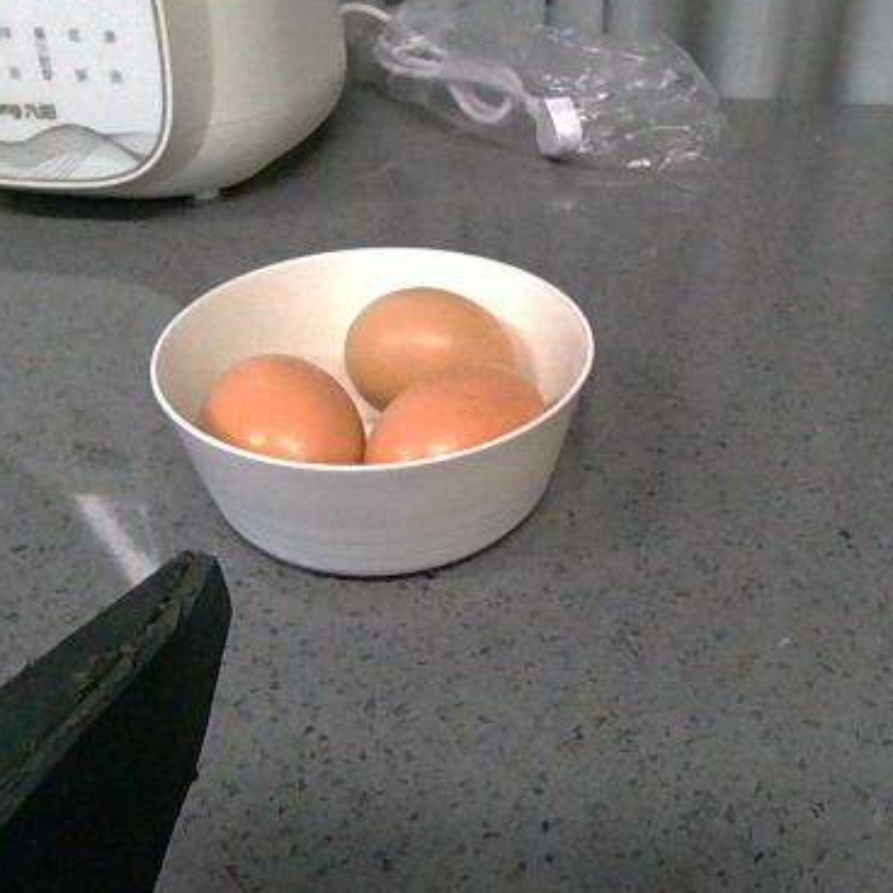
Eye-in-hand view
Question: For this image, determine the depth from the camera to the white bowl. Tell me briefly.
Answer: The white bowl sits about 228 mm away.

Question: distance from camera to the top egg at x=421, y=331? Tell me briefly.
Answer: The top egg at x=421, y=331 sits about 282 mm away.

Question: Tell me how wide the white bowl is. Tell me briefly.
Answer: Something like 103 mm.

